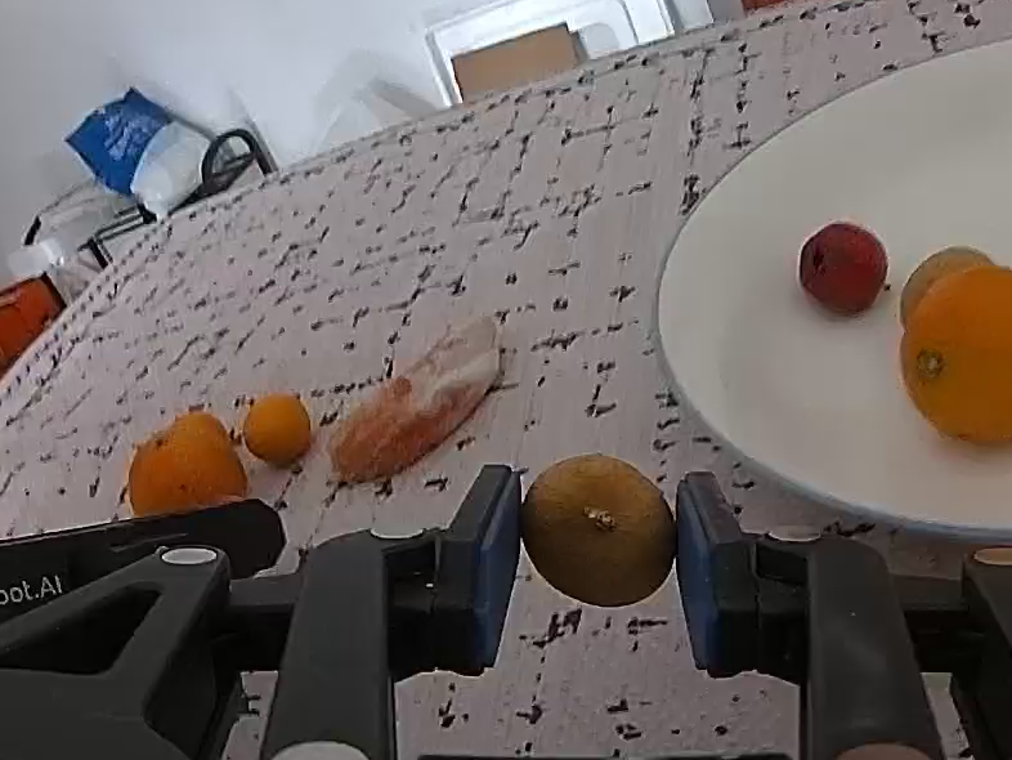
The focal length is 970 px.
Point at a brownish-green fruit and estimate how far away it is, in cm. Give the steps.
Location: (599, 528)
Edges: (598, 454), (598, 607)
Size in pixels = 607 − 454 = 153 px
Physical size ≈ 2.0 cm
Distance from the camera = focal length × physical size ÷ size in pixels = 970 × 2.0 ÷ 153 = 12.7 cm
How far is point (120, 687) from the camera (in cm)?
6.3
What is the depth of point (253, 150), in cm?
196.0
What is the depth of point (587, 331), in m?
0.31
